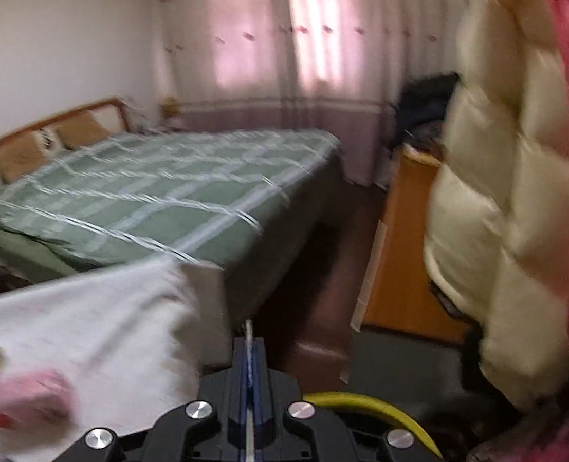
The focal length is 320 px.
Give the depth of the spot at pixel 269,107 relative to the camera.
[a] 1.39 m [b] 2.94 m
[b]
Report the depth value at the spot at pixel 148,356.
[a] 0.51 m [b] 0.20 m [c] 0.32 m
[c]
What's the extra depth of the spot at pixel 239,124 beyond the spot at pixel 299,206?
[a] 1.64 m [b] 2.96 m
[a]
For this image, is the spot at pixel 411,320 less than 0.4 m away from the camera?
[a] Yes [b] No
[b]
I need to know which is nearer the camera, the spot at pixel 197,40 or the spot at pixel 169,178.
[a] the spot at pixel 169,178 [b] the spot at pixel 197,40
[a]
